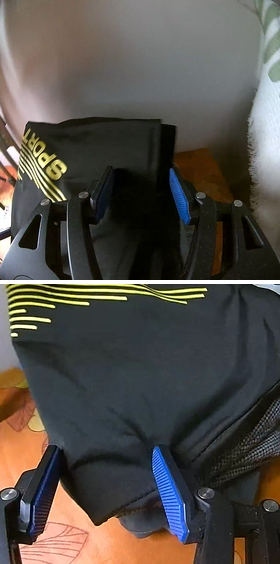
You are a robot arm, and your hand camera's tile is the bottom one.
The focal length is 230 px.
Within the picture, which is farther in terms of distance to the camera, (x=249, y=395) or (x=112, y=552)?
(x=112, y=552)

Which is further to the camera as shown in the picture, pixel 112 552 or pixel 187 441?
pixel 112 552

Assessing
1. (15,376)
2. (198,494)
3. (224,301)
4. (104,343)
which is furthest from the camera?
(15,376)

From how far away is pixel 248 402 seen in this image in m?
0.126

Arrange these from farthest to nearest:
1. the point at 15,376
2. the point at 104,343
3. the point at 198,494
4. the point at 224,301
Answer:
the point at 15,376
the point at 224,301
the point at 104,343
the point at 198,494

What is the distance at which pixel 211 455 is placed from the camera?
0.405 ft

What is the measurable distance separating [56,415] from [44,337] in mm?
65

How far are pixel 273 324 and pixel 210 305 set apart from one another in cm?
5.7

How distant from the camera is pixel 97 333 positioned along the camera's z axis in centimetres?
14.5

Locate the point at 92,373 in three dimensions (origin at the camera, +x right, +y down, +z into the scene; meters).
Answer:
(-0.028, -0.030, 0.132)

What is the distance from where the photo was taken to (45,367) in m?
0.131

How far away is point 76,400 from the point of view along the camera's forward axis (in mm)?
123

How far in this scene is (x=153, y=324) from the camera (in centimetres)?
15.1

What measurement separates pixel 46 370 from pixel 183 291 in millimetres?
133

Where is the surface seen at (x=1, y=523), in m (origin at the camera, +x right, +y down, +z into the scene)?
(-0.041, 0.033, 0.057)

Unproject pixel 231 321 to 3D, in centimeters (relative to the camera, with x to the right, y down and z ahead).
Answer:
(7.4, -7.6, 15.3)

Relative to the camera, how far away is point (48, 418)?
118 mm

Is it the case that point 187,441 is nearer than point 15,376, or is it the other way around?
point 187,441

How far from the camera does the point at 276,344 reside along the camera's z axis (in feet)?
0.475

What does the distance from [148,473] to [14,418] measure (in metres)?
0.170

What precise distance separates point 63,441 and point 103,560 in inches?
4.06

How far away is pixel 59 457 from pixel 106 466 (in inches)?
0.93

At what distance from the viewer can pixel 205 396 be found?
0.126 m
